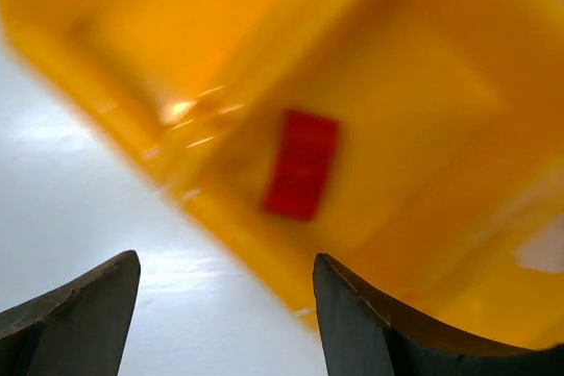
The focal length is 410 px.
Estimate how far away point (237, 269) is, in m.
0.263
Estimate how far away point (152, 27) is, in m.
0.237
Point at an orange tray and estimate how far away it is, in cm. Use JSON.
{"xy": [439, 90], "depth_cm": 23.1}
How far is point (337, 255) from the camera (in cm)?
25.4
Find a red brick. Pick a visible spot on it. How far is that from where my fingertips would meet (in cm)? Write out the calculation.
Where the fingertips would meet: pixel (224, 263), depth ≈ 14.9 cm
Red brick: pixel (301, 165), depth ≈ 22.6 cm
Forward = object depth - fingertip depth = 22.6 - 14.9 = 7.7 cm
Right of the fingertips ≈ 4.0 cm
Down from the fingertips ≈ -4.5 cm
Distance = √(forward² + right² + down²) = √(7.7² + 4.0² + (-4.5)²) = 9.8 cm
